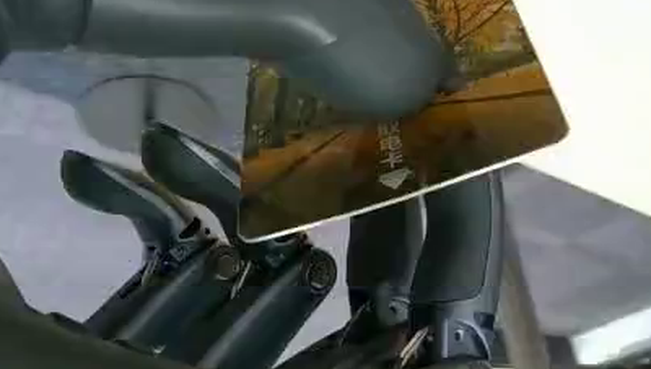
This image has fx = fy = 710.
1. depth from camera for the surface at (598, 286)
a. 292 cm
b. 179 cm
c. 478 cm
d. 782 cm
a
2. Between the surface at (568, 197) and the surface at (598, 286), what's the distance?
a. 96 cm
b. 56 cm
a
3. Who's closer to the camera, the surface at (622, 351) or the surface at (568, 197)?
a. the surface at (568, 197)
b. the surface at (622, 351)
a
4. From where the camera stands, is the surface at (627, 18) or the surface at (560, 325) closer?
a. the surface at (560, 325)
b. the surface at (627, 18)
b
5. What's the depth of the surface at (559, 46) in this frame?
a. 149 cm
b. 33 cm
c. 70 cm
b
